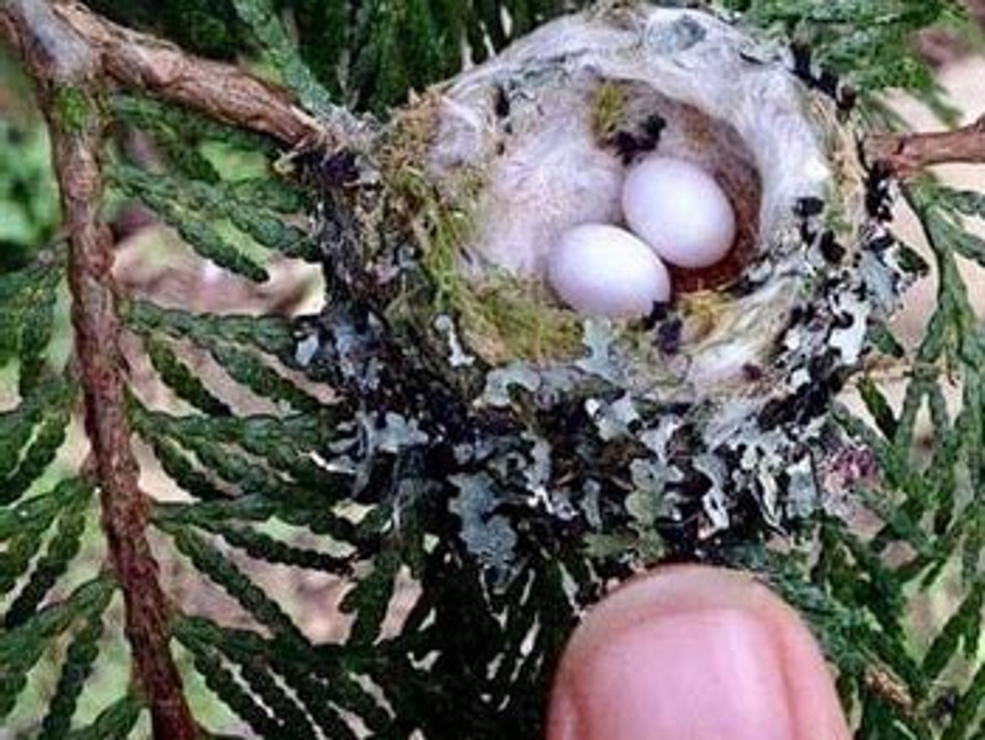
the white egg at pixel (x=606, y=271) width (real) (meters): 0.008
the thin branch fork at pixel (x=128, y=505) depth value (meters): 0.227
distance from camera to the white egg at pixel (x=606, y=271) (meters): 0.256
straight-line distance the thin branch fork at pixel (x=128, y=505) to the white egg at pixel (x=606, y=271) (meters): 0.050
